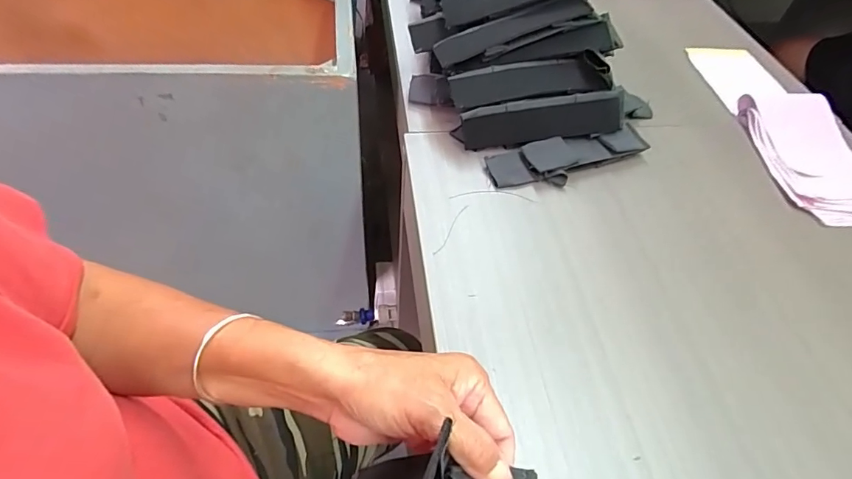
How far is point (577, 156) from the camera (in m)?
0.511
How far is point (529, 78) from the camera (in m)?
0.505
